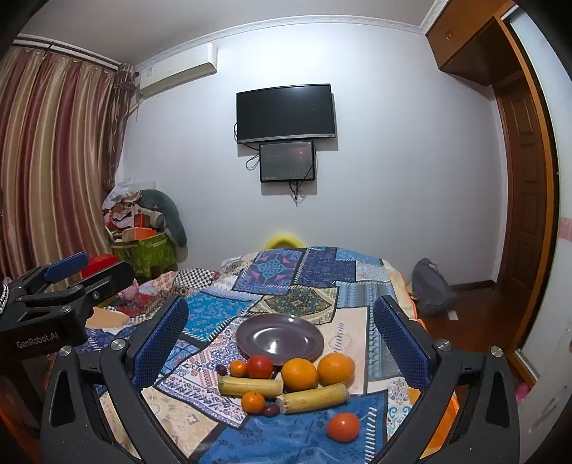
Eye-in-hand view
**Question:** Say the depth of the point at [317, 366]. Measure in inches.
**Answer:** 14.8 inches

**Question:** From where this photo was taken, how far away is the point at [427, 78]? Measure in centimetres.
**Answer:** 116.8 centimetres

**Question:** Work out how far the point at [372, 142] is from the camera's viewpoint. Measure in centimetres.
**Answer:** 141.6 centimetres

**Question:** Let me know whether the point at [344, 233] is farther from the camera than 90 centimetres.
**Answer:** yep

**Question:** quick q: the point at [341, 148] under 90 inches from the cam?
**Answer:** yep

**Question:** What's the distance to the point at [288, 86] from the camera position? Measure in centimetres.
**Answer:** 136.6 centimetres

